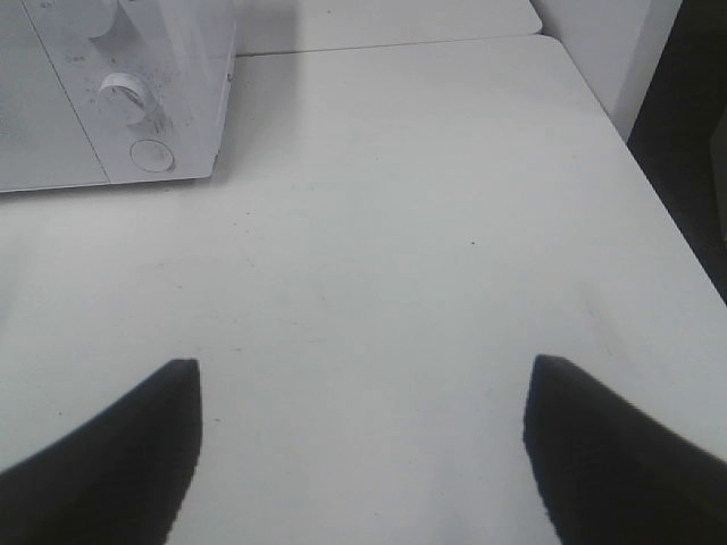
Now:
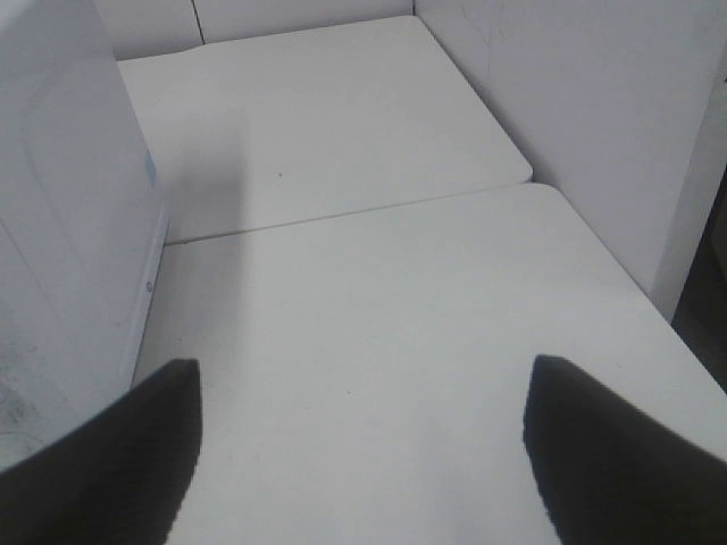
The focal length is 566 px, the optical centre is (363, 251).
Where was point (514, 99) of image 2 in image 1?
out of view
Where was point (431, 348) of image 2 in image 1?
[441, 139]
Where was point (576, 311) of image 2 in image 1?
[555, 124]
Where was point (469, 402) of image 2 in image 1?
[464, 172]
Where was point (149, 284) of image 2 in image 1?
[229, 76]
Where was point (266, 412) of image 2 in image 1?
[317, 167]
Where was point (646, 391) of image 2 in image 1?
[593, 174]
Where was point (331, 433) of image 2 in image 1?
[363, 181]
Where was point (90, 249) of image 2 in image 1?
[201, 26]
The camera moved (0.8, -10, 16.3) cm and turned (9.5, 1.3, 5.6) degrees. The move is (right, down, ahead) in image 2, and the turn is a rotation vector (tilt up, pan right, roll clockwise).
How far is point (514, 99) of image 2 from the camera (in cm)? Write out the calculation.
Match in image 1: out of view, so can't triangulate
Depth ≈ 65.8 cm
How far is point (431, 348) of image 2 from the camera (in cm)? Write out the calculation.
Match in image 1: (441, 139)
Lens distortion: small
Without the rotation = (441, 139) rotated by (-9.5, -1.3, -5.6) degrees = (420, 228)
Disparity in y = 228 − 348 = -120 px
Pixels from centre = 228 − 251 = -23 px
Depth = (focal length × move down − pixels from centre × move ahead) / disparity = (566 × (-10) − (-23) × 16.3) / (-120) = (-5660 − (-374.9)) / (-120) = -5285.1 / (-120) = 44.0 cm
